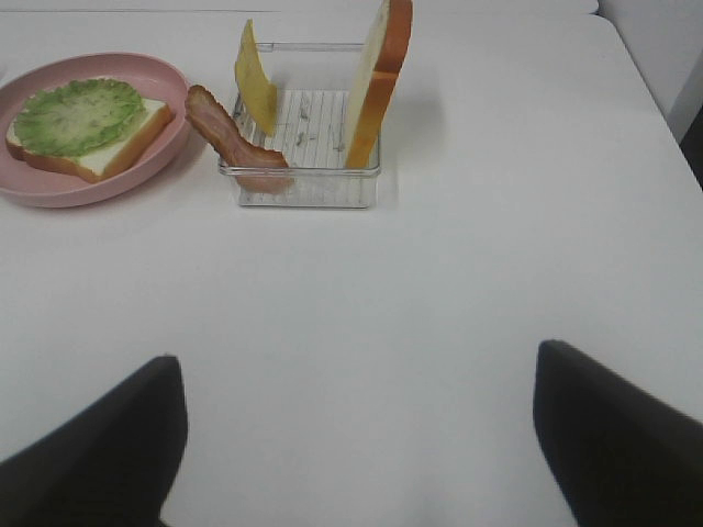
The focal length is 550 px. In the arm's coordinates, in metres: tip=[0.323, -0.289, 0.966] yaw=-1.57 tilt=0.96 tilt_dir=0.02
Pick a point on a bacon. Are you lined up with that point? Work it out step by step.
Bacon: at (205, 114)
Spot straight below the gripper: below the image
Offset right in the image ~ -0.112 m
Offset up in the image ~ 0.283 m
Image right, in the arm's axes = (cos(yaw), sin(yaw)) = (cos(-1.57), sin(-1.57)) = (0.001, -1.000)
Image up, in the arm's axes = (-sin(yaw), cos(yaw)) = (1.000, 0.001)
Move = offset right * image right + offset up * image up = -0.112 * (0.001, -1.000) + 0.283 * (1.000, 0.001) = (0.283, 0.112) m
New position = tip + move = (0.323, -0.289) + (0.283, 0.112) = (0.606, -0.177) m
Distance to move = sqrt(0.283**2 + 0.112**2) = 0.304 m
Lined up (within 0.02 m)? 0.304 >= 0.02, so no
